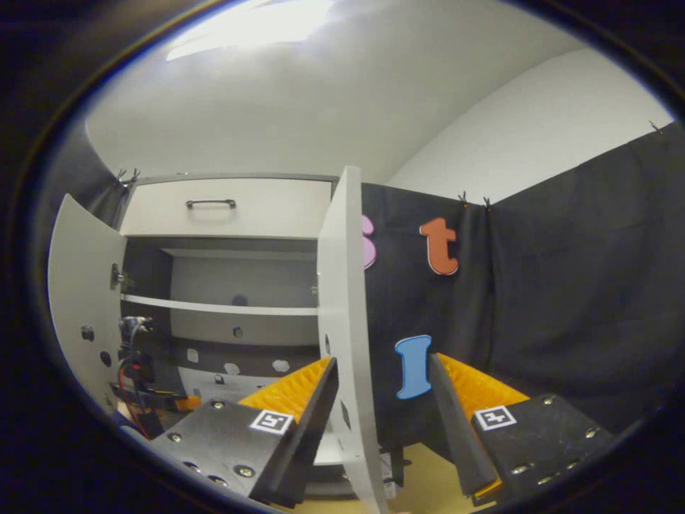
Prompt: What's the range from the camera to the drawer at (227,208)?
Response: About 0.414 m

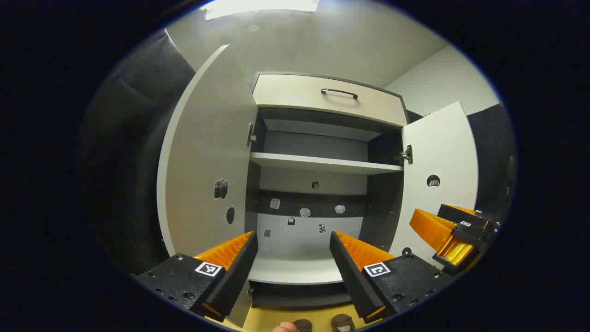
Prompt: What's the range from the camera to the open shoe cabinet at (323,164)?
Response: About 0.383 m

